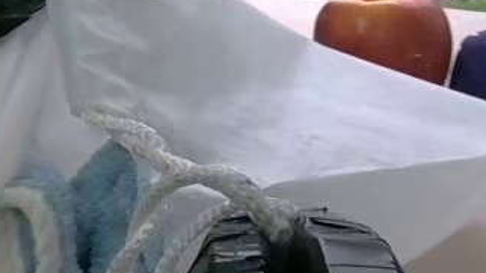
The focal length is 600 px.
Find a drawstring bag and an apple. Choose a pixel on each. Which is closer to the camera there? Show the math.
Drawstring bag: at (150, 110), depth ≈ 15.0 cm
Apple: at (388, 24), depth ≈ 35.2 cm
Comparison: 15.0 < 35.2
Closer: drawstring bag
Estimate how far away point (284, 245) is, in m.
0.09
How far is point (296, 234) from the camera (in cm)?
8.5
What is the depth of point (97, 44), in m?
0.14
